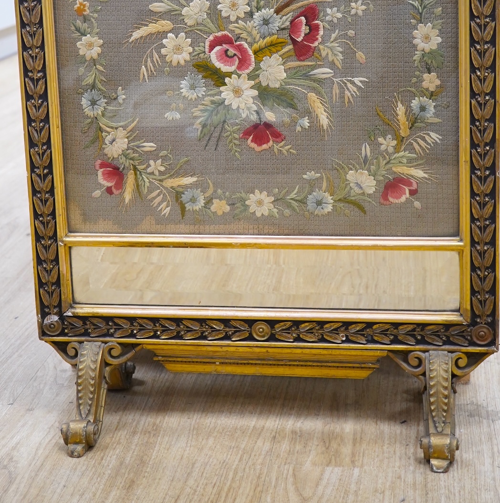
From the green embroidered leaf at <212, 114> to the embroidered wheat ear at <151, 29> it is 0.15 m.
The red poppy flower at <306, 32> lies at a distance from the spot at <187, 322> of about 0.47 m.
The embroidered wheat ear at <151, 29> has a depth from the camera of 1.60 m.
